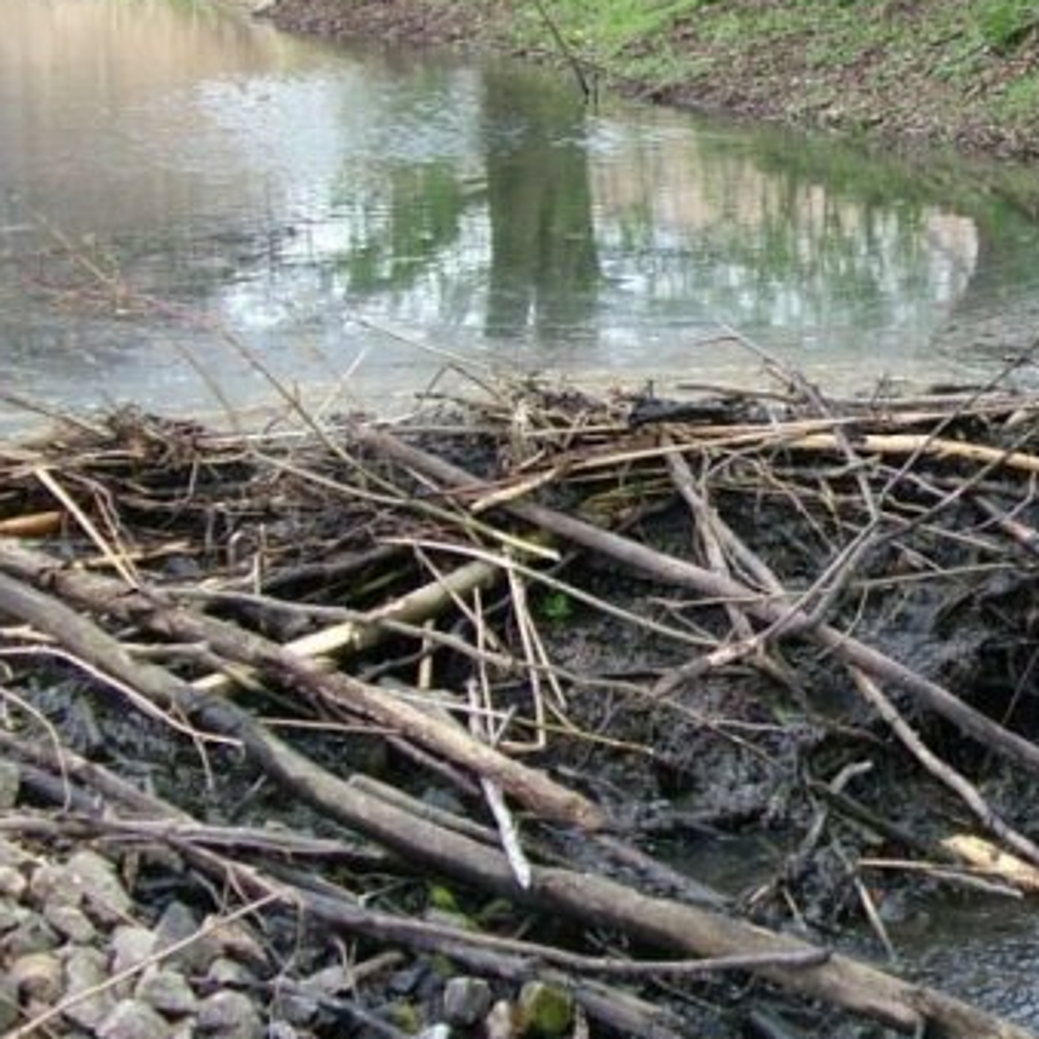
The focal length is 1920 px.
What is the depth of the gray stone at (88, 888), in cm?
322.0
